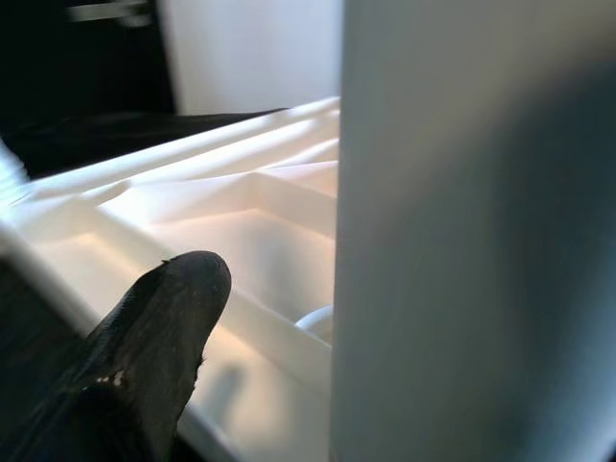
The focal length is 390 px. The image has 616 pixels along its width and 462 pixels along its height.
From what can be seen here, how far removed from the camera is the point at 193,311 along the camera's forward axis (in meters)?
0.076

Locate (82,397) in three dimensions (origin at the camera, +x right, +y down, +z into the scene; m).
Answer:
(-0.032, 0.024, 0.054)

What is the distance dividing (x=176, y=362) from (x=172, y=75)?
0.791 metres

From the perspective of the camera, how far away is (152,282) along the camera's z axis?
7.4cm

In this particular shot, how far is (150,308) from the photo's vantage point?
6.8cm

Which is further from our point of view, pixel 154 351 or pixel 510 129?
pixel 510 129

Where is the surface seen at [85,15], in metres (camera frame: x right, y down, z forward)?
(-0.451, -0.426, 0.782)

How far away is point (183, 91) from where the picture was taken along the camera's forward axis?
2.494 feet

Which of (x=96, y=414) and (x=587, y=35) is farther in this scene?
(x=587, y=35)

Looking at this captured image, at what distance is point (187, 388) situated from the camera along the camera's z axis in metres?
0.075

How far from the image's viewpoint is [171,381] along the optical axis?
0.070 metres

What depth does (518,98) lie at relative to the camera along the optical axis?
3.67 inches

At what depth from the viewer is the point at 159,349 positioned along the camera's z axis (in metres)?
0.067

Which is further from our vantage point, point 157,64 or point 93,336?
point 157,64

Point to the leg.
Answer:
[462, 232]

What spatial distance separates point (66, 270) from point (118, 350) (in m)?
0.198
